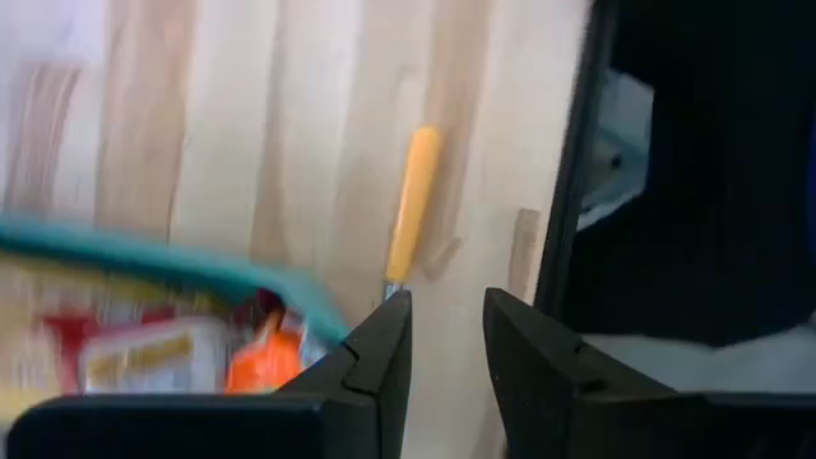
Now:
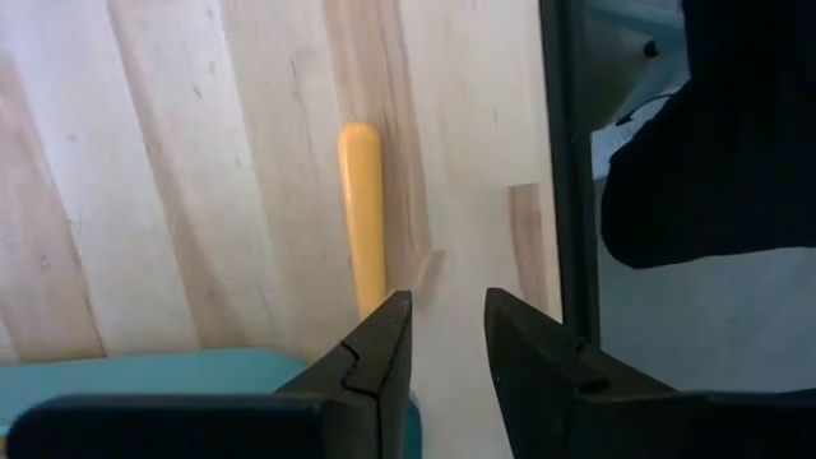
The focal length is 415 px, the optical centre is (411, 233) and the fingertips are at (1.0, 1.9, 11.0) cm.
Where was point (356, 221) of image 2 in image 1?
[407, 199]
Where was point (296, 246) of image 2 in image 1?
[353, 205]
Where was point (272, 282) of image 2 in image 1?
[324, 228]
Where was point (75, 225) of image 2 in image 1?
[187, 136]
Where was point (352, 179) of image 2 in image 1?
[413, 166]
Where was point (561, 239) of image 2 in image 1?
[545, 256]
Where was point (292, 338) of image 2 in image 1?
[324, 278]
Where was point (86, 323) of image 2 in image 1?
[163, 214]
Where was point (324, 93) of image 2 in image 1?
[413, 99]
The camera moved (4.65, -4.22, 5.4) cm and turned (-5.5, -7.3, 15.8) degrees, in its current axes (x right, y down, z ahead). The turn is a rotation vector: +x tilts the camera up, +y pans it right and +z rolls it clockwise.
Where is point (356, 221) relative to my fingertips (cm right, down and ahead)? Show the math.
Same point in image 1: (407, 199)
Lens distortion: small
With the camera's turn undone = (407, 199) rotated by (5.5, 7.3, -15.8) degrees = (445, 154)
Disparity in x = 445 − 356 = 89 px
Pixels from centre = 445 − 411 = 34 px
Depth = (focal length × move right − pixels from centre × move ahead) / disparity = (415 × 4.65 − 34 × 5.4) / 89 = (1929.75 − 183.6) / 89 = 1746.15 / 89 = 19.6 cm
Right of the camera = (x − centre x) × depth / focal length = (356 − 411) × 19.6 / 415 = -2.6 cm
Down from the camera = (y − centre y) × depth / focal length = (221 − 233) × 19.6 / 415 = -0.6 cm
From the fingertips = (right, down, depth) − fingertips = (-2.6, -0.6, 19.6) − (1.0, 1.9, 11.0) = (-3.6, -2.5, 8.6) cm
Between the fingers? no
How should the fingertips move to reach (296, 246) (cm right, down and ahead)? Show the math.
Same point in image 1: (353, 205)
Lens distortion: small
With the camera's turn undone = (353, 205) rotated by (5.5, 7.3, -15.8) degrees = (394, 175)
Disparity in x = 394 − 296 = 98 px
Pixels from centre = 394 − 411 = -17 px
Depth = (focal length × move right − pixels from centre × move ahead) / disparity = (415 × 4.65 − (-17) × 5.4) / 98 = (1929.75 − (-91.8)) / 98 = 2021.55 / 98 = 20.6 cm
Right of the camera = (x − centre x) × depth / focal length = (296 − 411) × 20.6 / 415 = -5.7 cm
Down from the camera = (y − centre y) × depth / focal length = (246 − 233) × 20.6 / 415 = 0.6 cm
From the fingertips = (right, down, depth) − fingertips = (-5.7, 0.6, 20.6) − (1.0, 1.9, 11.0) = (-6.7, -1.3, 9.6) cm
Between the fingers? no
